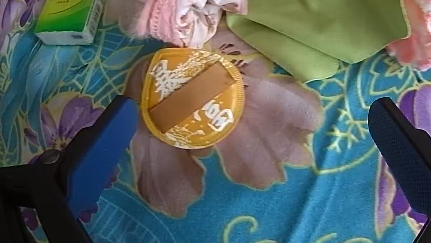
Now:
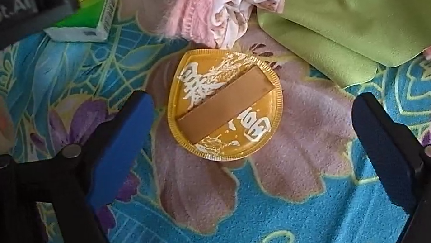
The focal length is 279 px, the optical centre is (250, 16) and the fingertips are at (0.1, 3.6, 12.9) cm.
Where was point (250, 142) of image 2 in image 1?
[214, 131]
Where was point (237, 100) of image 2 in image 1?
[201, 93]
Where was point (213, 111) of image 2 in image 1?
[180, 102]
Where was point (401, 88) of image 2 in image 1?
[364, 83]
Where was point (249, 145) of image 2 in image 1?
[213, 134]
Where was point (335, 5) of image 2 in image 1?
[298, 6]
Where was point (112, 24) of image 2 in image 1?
[98, 28]
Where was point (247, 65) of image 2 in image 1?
[211, 61]
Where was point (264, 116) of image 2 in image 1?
[226, 108]
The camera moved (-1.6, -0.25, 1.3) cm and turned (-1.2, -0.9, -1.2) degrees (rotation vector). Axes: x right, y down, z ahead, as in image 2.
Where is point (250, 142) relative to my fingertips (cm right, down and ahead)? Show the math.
In image 1: (214, 131)
Lens distortion: significant, but it mostly cancels in the depth
With the camera's turn undone = (214, 131) rotated by (1.2, 0.9, 1.2) degrees = (216, 123)
Parallax in x = 216 − 250 = -34 px
Pixels from centre = 216 − 250 = -34 px
Depth = (focal length × move right − pixels from centre × move ahead) ÷ parallax = (279 × (-1.6) − (-34) × 1.3) ÷ (-34) = (-446.4 − (-44.2)) ÷ (-34) = -402.2 ÷ (-34) = 11.8 cm
Right of the camera ≈ 0.0 cm
Down from the camera ≈ 5.7 cm
Offset = (right, down, depth) − fingertips = (0.0, 5.7, 11.8) − (0.1, 3.6, 12.9) = (-0.1, 2.1, -1.1) cm
Between the fingers? maybe
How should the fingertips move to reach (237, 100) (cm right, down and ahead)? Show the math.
In image 1: (201, 93)
Lens distortion: small
With the camera's turn undone = (201, 93) rotated by (1.2, 0.9, 1.2) degrees = (204, 86)
Parallax in x = 204 − 237 = -33 px
Pixels from centre = 204 − 250 = -46 px
Depth = (focal length × move right − pixels from centre × move ahead) ÷ parallax = (279 × (-1.6) − (-46) × 1.3) ÷ (-33) = (-446.4 − (-59.8)) ÷ (-33) = -386.6 ÷ (-33) = 11.7 cm
Right of the camera = (x − centre x) × depth ÷ focal length = (237 − 250) × 11.7 ÷ 279 = -0.5 cm
Down from the camera = (y − centre y) × depth ÷ focal length = (100 − 16) × 11.7 ÷ 279 = 3.5 cm
Offset = (right, down, depth) − fingertips = (-0.5, 3.5, 11.7) − (0.1, 3.6, 12.9) = (-0.6, -0.1, -1.2) cm
Between the fingers? yes
